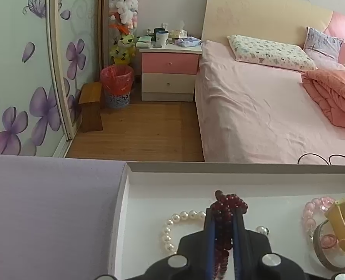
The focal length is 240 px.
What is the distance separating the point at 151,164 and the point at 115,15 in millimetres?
1785

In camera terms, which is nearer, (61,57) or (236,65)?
(61,57)

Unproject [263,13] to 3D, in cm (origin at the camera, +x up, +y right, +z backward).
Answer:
(111.4, 71.7, -172.1)

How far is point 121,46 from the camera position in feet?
5.880

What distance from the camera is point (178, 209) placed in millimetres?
251

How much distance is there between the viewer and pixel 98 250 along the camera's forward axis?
0.210 metres

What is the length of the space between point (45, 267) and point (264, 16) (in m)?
2.149

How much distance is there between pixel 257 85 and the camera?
128.3 cm

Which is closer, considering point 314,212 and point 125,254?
point 125,254

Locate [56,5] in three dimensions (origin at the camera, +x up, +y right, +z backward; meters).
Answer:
(0.714, -0.665, -1.013)

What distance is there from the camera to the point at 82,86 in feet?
5.518

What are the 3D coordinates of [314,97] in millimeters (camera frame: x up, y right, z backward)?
(272, 836, -1215)

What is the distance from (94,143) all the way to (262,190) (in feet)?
4.598

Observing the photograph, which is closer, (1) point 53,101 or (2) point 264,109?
(2) point 264,109

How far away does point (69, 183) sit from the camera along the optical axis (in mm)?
278

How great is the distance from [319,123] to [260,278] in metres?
1.191

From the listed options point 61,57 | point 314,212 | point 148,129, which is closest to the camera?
point 314,212

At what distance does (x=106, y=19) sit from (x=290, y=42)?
5.347 feet

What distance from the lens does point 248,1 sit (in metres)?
1.675

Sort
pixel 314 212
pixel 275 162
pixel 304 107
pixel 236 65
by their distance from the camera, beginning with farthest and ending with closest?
pixel 236 65 → pixel 304 107 → pixel 275 162 → pixel 314 212

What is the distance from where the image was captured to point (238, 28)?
1.819m

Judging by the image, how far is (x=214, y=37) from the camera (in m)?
1.874

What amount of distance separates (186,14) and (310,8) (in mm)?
1129
